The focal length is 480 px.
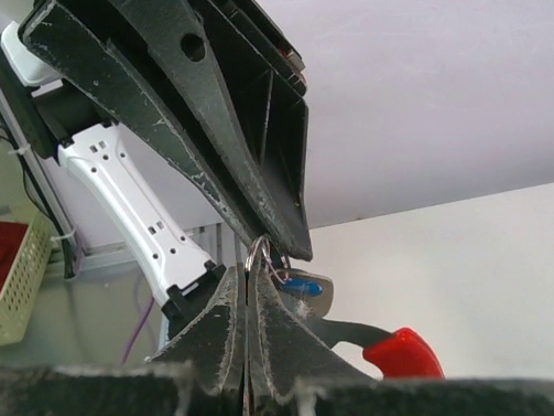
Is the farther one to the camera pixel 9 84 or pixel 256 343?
pixel 9 84

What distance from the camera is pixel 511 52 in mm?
719

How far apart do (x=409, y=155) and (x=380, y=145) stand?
0.054m

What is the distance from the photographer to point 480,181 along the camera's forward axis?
0.835 metres

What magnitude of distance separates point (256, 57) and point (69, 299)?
64.5 centimetres

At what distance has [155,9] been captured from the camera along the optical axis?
6.01 inches

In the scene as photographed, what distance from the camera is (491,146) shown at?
2.625 ft

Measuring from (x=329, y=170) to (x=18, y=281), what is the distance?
50.9 centimetres

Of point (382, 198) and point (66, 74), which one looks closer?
point (66, 74)

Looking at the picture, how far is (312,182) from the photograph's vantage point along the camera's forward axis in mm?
800

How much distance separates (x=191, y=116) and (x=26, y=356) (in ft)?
1.989

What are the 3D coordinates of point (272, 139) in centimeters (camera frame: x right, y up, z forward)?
(-0.2, 2.8, 19.4)

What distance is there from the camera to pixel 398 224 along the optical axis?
749mm

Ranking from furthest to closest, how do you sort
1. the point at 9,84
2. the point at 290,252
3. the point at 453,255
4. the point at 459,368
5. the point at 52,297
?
the point at 52,297
the point at 453,255
the point at 459,368
the point at 9,84
the point at 290,252

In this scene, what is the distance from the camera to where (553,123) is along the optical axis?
790mm

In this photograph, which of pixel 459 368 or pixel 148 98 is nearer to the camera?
pixel 148 98

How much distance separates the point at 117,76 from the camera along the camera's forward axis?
162 millimetres

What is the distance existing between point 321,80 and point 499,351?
42.9 centimetres

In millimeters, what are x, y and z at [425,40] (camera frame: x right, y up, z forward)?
(211, 238, 694)

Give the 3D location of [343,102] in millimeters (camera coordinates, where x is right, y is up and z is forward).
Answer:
(99, 159, 730)

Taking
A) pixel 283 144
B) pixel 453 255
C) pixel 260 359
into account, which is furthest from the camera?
pixel 453 255

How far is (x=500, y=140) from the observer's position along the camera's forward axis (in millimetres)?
797
